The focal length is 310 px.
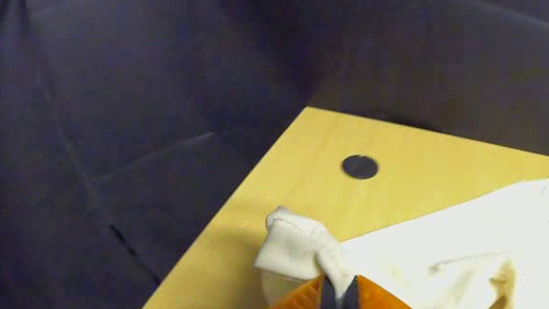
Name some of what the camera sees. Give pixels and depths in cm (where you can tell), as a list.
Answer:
- wooden table (267, 192): 37.1 cm
- cream garment (541, 279)

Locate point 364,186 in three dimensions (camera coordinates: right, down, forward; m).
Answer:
(0.112, 0.046, 0.365)

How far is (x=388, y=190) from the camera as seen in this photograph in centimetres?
35.3

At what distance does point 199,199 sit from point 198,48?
0.357 metres

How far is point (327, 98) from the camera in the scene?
1.580 feet

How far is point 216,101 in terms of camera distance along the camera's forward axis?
0.556 meters

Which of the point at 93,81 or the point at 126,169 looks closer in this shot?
the point at 93,81

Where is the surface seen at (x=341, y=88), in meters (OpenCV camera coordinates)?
(0.102, -0.117, 0.453)

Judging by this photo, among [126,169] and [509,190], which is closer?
[509,190]

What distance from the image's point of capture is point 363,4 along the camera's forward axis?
331 mm

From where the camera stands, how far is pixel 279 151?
435 millimetres

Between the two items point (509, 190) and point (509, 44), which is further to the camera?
point (509, 190)

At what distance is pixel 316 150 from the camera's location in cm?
43.0

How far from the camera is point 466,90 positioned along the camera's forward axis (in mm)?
354

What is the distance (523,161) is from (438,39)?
264 millimetres

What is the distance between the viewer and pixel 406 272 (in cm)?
25.9

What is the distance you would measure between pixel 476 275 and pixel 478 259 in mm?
24

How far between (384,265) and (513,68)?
0.330m
